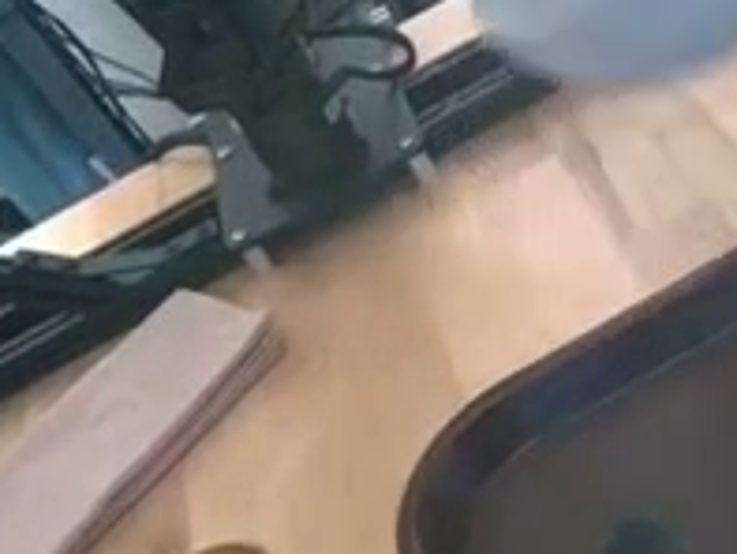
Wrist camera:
Question: What distance separates point x=645, y=237 from the camera? Tell me briefly.
Answer: Measured from the camera, point x=645, y=237 is 574 millimetres away.

Question: What distance separates point x=28, y=495 from the camera? Tell me briefly.
Answer: Measured from the camera, point x=28, y=495 is 659 millimetres away.

Question: What distance separates point x=476, y=312 from the camera? Tell me briefly.
Answer: Measured from the camera, point x=476, y=312 is 597 millimetres away.

Question: What distance separates point x=435, y=533 from the camera? Tell me briefly.
Answer: Measured from the camera, point x=435, y=533 is 477 millimetres away.

